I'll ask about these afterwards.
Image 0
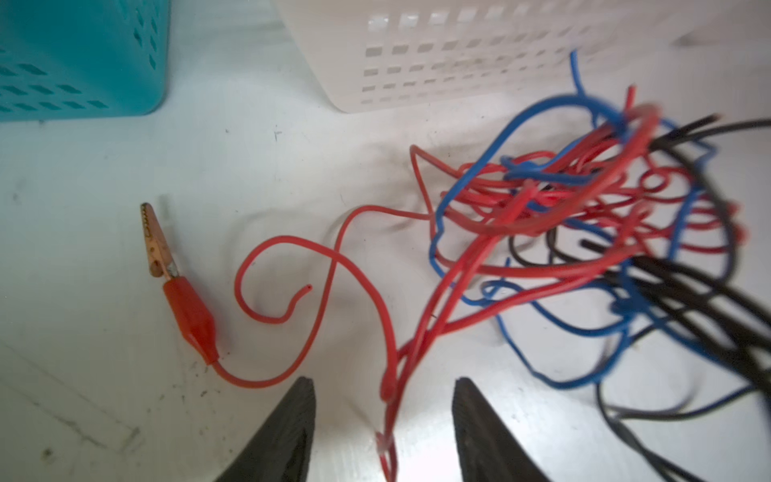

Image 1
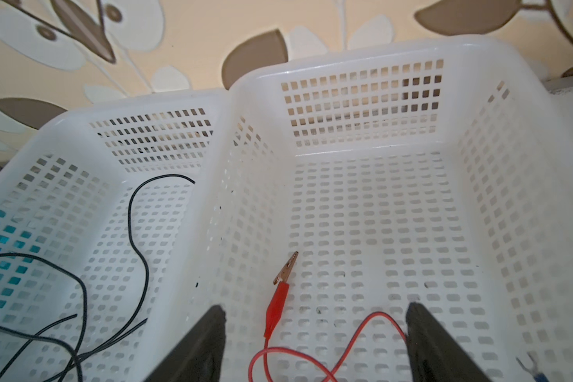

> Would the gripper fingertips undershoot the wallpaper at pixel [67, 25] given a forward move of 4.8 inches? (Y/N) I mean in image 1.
Y
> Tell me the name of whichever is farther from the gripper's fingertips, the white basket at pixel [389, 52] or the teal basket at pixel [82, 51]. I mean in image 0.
the teal basket
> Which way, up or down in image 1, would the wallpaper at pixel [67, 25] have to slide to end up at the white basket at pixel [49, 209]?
down
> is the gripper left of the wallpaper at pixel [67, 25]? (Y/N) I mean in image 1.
N
